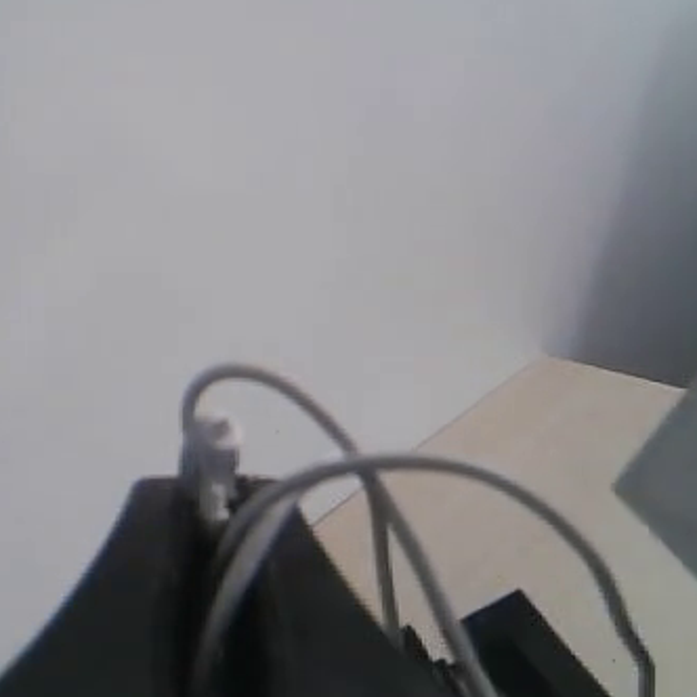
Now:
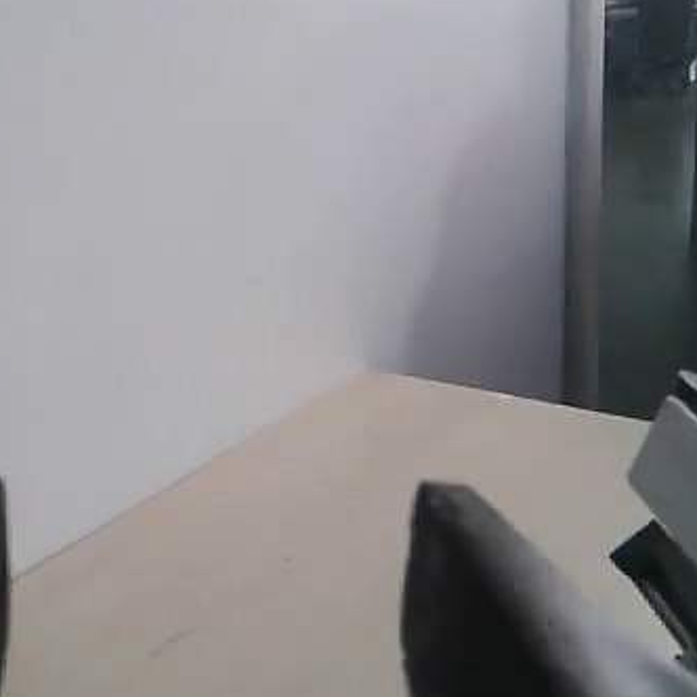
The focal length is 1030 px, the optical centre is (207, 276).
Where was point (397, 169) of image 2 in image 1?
[596, 98]
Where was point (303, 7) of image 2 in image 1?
out of view
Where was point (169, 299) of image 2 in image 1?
[312, 291]
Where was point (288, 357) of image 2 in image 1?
[453, 349]
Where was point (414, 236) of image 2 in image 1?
[608, 183]
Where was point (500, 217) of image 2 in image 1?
out of view
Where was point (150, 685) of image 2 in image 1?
out of view
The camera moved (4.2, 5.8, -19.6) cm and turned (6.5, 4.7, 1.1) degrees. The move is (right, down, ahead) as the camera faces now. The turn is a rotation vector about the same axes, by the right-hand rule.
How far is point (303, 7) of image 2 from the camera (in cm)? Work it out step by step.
Match in image 1: out of view, so can't triangulate
Depth by eye ~ 89.6 cm
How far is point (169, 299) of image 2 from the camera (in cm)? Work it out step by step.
Match in image 1: (312, 291)
Lens distortion: small
Without the rotation = (312, 291) rotated by (-6.5, -4.7, -1.1) degrees = (229, 407)
Disparity in y = 407 - 299 = 108 px
Pixels from centre = 407 - 276 = 131 px
Depth = (focal length * move down - pixels from centre * move ahead) / disparity = (1030 * 5.8 - 131 * (-19.6)) / 108 = (5974 - (-2567.6)) / 108 = 8541.6 / 108 = 79.1 cm
